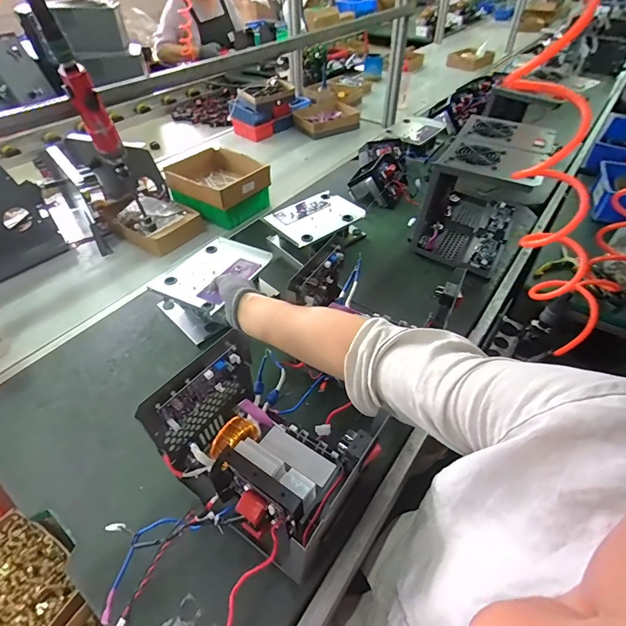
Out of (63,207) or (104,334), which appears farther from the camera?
(63,207)

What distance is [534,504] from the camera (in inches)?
9.53

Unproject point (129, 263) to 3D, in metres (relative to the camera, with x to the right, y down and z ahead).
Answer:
(-0.437, -0.118, 0.906)

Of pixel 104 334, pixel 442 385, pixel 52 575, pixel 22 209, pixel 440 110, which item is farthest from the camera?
pixel 440 110

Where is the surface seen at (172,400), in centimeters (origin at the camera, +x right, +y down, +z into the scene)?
(-14.8, 9.3, 40.1)

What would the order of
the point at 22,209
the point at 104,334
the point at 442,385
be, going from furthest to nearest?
the point at 22,209
the point at 104,334
the point at 442,385

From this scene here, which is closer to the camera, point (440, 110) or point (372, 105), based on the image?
point (440, 110)

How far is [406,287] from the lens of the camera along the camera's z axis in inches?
32.78

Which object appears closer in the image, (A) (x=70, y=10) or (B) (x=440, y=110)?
(B) (x=440, y=110)

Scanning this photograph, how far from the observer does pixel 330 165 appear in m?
1.204

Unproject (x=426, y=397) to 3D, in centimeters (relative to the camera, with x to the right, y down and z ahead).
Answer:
(9.8, 7.3, 32.7)

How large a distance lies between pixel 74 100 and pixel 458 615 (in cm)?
73.4

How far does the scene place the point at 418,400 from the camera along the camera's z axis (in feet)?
1.096

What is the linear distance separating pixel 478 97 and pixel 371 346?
1338mm

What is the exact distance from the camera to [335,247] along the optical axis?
0.588m

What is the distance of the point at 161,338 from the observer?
700 millimetres

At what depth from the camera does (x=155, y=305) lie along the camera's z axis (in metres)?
0.756

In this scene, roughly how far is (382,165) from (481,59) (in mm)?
1273

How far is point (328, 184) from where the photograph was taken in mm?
1222

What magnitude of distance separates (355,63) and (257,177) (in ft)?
4.405

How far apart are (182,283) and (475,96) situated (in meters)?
1.257

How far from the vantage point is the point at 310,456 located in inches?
19.07

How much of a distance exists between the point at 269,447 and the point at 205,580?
162 millimetres
